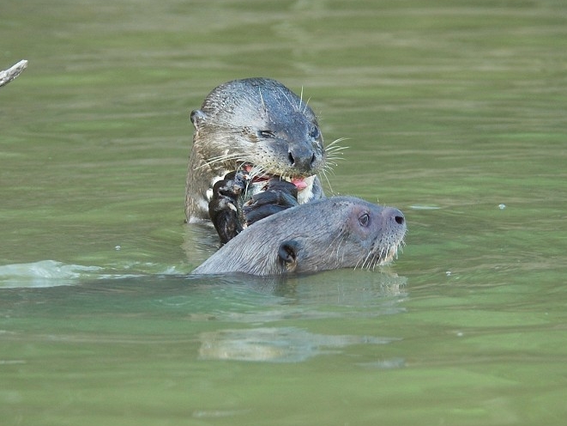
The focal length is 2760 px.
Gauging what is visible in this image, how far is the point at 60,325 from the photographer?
28.7 feet

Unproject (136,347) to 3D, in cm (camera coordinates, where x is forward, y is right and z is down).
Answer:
(821, -44, 40)

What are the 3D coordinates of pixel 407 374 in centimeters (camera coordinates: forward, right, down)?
(752, 34, 44)

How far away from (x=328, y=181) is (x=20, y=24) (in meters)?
11.3

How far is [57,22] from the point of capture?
79.4 ft

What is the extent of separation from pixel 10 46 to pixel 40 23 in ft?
7.81

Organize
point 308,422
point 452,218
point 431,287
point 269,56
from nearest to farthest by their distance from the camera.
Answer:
point 308,422
point 431,287
point 452,218
point 269,56

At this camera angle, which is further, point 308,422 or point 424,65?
point 424,65

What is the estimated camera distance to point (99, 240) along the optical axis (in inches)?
462

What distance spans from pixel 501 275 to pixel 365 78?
9.55m

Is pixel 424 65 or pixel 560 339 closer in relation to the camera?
pixel 560 339

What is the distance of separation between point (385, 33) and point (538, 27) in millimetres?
1299

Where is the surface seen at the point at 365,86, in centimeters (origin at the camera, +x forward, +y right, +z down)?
(1887, 56, -87)

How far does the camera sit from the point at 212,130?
12.6 metres

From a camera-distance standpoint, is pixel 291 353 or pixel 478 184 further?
pixel 478 184

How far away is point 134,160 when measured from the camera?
15164 mm

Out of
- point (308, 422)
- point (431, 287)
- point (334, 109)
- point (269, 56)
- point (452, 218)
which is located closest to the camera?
point (308, 422)

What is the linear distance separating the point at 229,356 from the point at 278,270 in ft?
7.80

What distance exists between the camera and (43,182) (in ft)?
46.2

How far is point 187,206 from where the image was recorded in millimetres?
12774

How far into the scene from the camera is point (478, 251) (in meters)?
10.8

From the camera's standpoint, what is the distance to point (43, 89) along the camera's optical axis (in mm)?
18981

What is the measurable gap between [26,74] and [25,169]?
5308 millimetres
